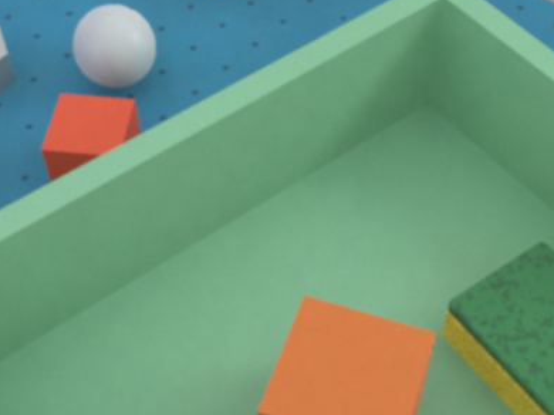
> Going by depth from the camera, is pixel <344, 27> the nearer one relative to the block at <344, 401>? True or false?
false
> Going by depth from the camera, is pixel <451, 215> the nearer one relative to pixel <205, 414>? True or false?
false
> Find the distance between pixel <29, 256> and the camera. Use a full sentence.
From the lens, pixel <29, 256> is about 398 mm away.
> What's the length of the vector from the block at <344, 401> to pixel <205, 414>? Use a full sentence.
Taking depth into account, the block at <344, 401> and pixel <205, 414> are 80 mm apart.
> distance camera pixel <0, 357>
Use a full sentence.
Looking through the camera, pixel <0, 357> is about 429 mm away.
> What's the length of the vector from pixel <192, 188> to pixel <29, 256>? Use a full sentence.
Going straight from pixel <192, 188> to pixel <29, 256> covers 79 mm.
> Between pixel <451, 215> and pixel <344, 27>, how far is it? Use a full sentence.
The actual distance between pixel <344, 27> and pixel <451, 215> is close to 104 mm.
